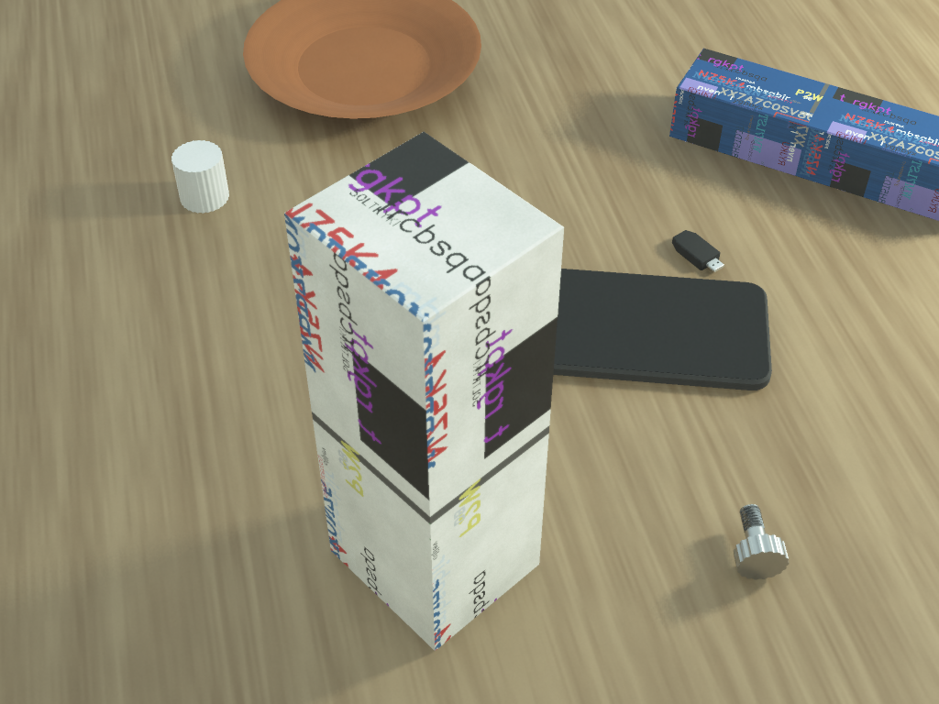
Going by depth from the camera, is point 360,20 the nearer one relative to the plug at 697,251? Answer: no
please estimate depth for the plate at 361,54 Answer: 88.9 cm
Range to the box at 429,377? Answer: 45.4 cm
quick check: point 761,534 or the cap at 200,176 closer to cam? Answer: point 761,534
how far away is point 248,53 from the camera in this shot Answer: 86.2 cm
